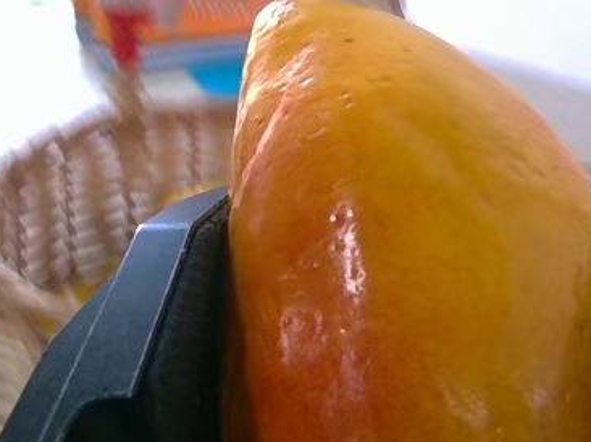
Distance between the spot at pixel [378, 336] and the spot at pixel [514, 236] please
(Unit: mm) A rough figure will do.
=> 19 mm
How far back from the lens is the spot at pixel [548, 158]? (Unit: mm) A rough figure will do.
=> 78 mm
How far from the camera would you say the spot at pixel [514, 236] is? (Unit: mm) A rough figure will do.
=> 68 mm
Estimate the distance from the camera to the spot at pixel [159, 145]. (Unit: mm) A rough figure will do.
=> 321 mm
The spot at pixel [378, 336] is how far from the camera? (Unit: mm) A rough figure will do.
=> 63 mm
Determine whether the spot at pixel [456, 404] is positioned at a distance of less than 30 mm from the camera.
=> Nope
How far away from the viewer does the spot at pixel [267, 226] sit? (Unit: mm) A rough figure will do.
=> 72 mm
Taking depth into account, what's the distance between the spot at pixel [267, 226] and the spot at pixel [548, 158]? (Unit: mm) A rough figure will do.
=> 36 mm
